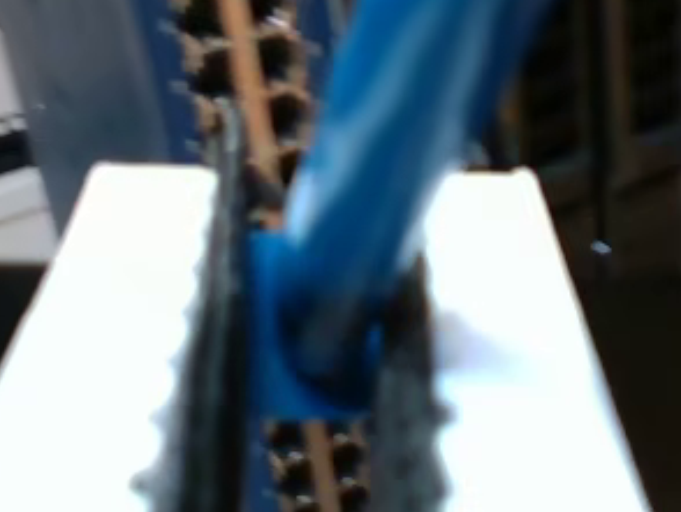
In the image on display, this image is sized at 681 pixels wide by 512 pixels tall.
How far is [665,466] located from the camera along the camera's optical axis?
76mm

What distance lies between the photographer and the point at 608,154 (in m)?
0.365

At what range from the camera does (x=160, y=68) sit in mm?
306

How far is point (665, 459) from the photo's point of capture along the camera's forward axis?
0.077 meters

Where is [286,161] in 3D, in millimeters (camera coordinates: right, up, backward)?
(-13, 22, -327)

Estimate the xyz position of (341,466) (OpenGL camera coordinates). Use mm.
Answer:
(0, -57, -384)

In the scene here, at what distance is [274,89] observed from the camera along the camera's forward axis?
0.317 meters

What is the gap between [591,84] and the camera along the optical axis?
353mm

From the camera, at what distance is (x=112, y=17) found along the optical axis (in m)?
0.314

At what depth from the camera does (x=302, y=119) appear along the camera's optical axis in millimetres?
323

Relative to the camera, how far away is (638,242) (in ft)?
1.258
